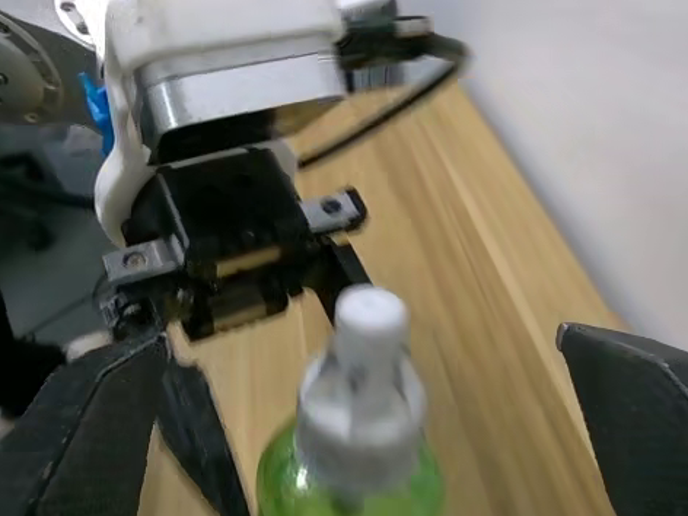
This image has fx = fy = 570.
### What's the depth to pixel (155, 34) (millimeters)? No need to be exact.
Around 109 mm

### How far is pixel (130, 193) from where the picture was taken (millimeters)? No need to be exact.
Around 163 mm

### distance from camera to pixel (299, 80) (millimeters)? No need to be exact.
Around 120 mm

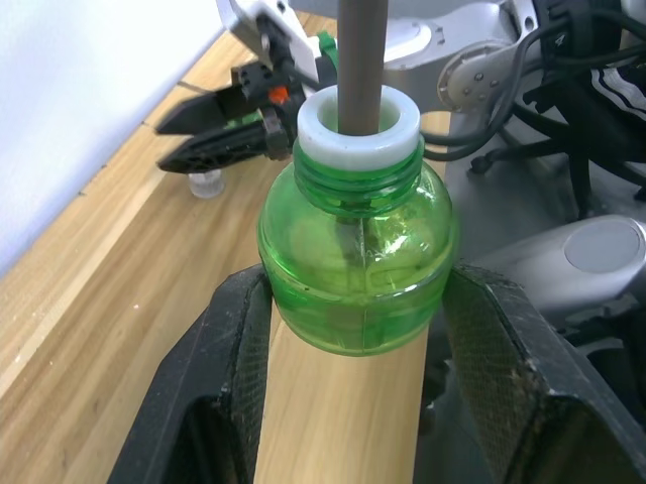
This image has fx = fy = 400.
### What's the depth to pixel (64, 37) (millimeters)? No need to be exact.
Around 281 mm

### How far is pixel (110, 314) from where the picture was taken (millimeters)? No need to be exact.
Around 256 mm

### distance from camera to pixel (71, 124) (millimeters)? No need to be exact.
Around 306 mm

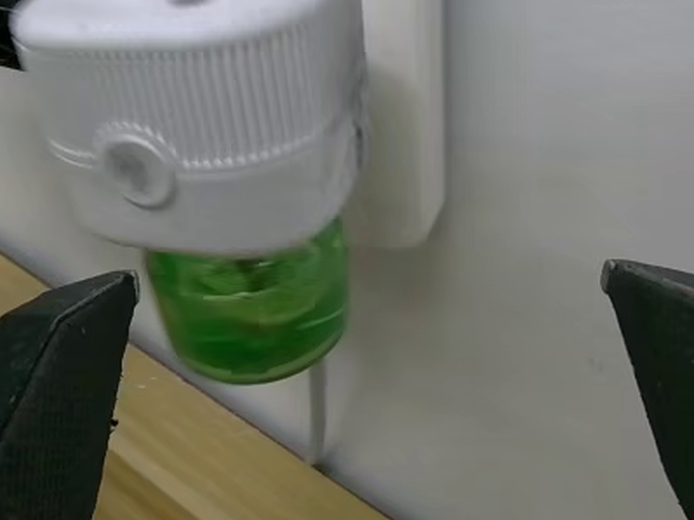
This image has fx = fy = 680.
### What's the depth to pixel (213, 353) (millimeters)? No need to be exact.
Around 148 mm

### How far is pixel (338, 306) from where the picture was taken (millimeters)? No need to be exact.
Around 155 mm

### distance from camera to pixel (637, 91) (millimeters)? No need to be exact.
Around 174 mm

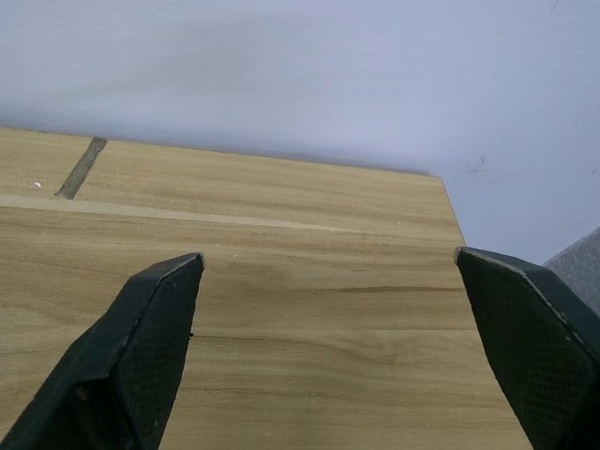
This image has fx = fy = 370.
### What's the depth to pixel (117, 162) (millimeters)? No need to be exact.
Around 216 mm

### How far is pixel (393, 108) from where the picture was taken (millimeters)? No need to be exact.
Around 233 mm

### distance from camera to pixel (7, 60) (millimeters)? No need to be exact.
Around 191 mm

